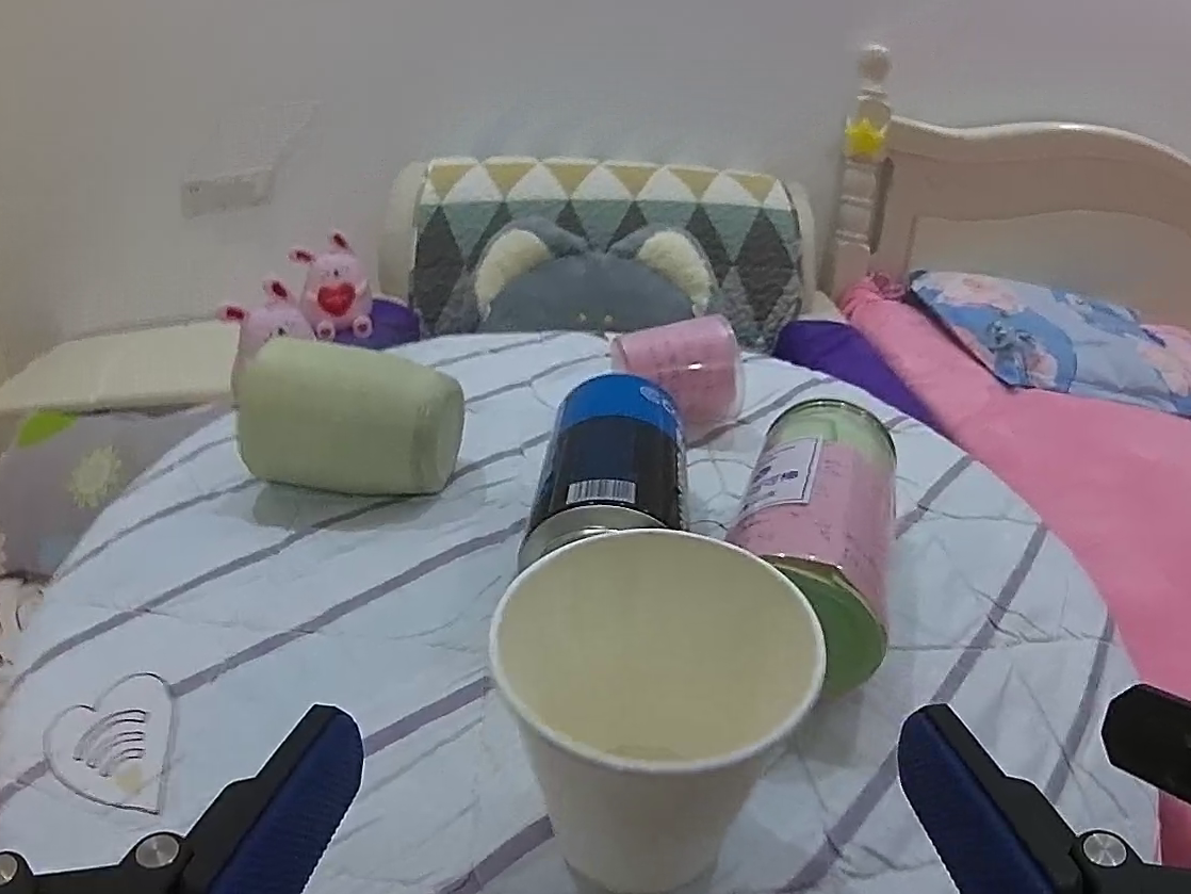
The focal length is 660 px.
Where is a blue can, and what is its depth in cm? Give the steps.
Position in the image: (614, 472)
Edge pixels: (542, 470), (684, 470)
Size in pixels = 684 − 542 = 142 px
True size ≈ 5.7 cm
Depth = focal length × true size ÷ size in pixels = 660 × 5.7 ÷ 142 = 26.5 cm
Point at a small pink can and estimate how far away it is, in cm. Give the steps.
Position in the image: (690, 361)
Edge pixels: (668, 325), (695, 439)
Size in pixels = √((695 − 668)² + (439 − 325)²) = 117 px
True size ≈ 6.9 cm
Depth = focal length × true size ÷ size in pixels = 660 × 6.9 ÷ 117 = 38.9 cm
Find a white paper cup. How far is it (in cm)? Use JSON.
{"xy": [654, 660], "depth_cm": 17.8}
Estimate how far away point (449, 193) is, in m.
0.996
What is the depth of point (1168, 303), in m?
1.222
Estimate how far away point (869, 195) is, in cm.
110.2
